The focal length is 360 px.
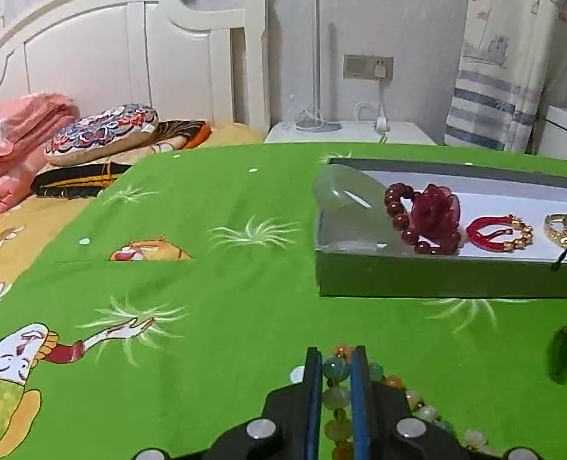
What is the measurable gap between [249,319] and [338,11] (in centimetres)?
121.4

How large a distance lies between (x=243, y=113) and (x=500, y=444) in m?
1.286

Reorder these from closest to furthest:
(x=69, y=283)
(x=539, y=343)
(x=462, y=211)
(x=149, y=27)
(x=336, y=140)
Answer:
1. (x=539, y=343)
2. (x=69, y=283)
3. (x=462, y=211)
4. (x=336, y=140)
5. (x=149, y=27)

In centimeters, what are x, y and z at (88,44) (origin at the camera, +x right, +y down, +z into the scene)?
(-78.0, -73.6, 113.2)

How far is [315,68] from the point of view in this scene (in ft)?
3.842

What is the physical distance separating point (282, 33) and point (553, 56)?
0.867m

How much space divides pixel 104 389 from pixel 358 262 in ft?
0.521

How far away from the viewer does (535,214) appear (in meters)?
0.292

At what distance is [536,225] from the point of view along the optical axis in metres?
0.274

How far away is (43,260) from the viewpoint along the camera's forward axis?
0.925 ft

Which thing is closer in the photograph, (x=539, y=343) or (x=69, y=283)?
(x=539, y=343)

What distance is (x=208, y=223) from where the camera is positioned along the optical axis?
0.310 metres

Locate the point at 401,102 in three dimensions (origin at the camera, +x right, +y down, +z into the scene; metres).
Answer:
(0.412, -0.477, 1.218)

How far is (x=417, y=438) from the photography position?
62mm

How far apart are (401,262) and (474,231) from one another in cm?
10.5

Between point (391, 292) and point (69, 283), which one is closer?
point (391, 292)

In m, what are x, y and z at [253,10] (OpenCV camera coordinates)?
(-0.126, -0.737, 1.051)

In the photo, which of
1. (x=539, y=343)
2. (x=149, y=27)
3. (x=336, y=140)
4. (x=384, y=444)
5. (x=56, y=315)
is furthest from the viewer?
(x=149, y=27)

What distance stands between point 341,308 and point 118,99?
137.3cm

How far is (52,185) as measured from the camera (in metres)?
0.908

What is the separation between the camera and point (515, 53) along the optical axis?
2.523 feet

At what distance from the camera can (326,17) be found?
43.26 inches

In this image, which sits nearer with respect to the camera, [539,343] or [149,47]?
[539,343]
